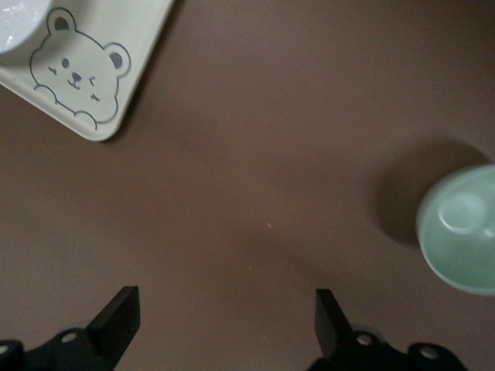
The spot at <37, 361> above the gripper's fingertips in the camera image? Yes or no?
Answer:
no
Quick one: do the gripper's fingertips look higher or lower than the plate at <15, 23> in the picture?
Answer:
lower
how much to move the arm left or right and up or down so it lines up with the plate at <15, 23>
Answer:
left: 0.240 metres, up: 0.216 metres
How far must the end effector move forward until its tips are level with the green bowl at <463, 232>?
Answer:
0.127 metres
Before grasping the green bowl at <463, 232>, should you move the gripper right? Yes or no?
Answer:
yes
